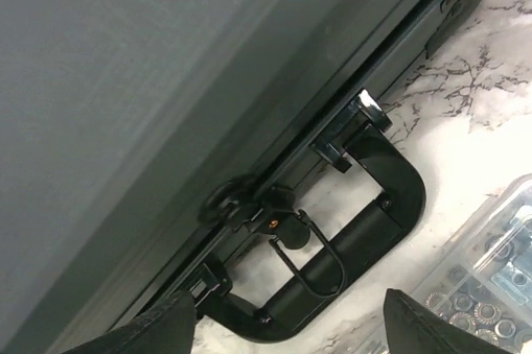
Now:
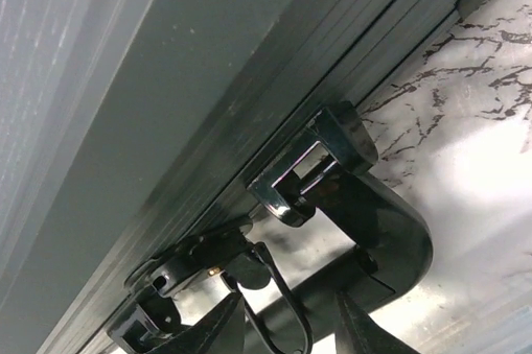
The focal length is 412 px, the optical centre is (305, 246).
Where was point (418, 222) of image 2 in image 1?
[416, 172]
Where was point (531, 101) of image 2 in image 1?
[469, 104]
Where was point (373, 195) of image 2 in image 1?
[390, 149]
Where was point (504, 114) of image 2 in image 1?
[455, 113]
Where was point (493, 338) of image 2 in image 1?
[472, 260]
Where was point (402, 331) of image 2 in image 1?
[407, 270]
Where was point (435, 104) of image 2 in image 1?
[414, 112]
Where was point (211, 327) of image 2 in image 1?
on the gripper
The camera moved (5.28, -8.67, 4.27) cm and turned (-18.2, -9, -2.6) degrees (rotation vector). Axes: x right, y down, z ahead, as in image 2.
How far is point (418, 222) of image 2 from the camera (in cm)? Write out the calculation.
Same point in image 1: (416, 172)
Lens distortion: small
Without the rotation = (416, 172) rotated by (18.2, 9, 2.6) degrees = (516, 21)
Shift in y = 21 - 222 = -201 px
Pixels from centre = 21 - 246 = -225 px
Depth = (focal length * move down - pixels from centre * move ahead) / shift = (412 * (-8.67) - (-225) * 4.27) / (-201) = (-3572.04 - (-960.75)) / (-201) = -2611.29 / (-201) = 13.0 cm
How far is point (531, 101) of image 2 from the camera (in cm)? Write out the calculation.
Same point in image 1: (469, 104)
Lens distortion: small
Without the rotation = (469, 104) rotated by (18.2, 9, 2.6) degrees = (604, -78)
Shift in y = -78 - 101 = -179 px
Pixels from centre = -78 - 246 = -324 px
Depth = (focal length * move down - pixels from centre * move ahead) / shift = (412 * (-8.67) - (-324) * 4.27) / (-179) = (-3572.04 - (-1383.48)) / (-179) = -2188.56 / (-179) = 12.2 cm
